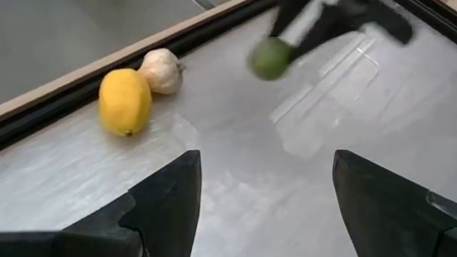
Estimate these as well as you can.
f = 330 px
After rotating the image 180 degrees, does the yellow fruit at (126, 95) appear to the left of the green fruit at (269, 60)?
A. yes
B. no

B.

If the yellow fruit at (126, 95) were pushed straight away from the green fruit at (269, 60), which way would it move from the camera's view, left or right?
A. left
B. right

A.

